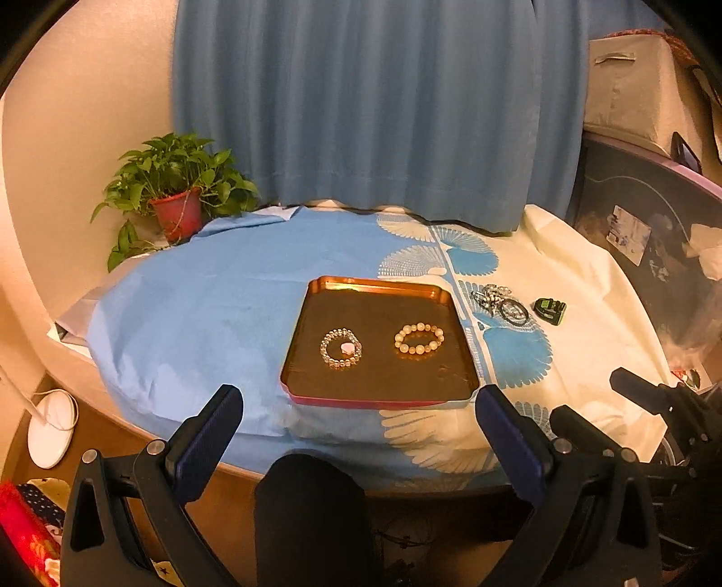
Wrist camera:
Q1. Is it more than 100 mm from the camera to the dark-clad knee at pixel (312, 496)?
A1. yes

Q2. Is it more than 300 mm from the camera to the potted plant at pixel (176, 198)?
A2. yes

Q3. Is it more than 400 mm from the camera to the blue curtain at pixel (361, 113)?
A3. yes

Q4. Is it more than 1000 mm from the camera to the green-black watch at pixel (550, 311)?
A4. no

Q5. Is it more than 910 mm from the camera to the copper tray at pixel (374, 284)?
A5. no

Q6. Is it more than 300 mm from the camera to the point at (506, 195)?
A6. yes

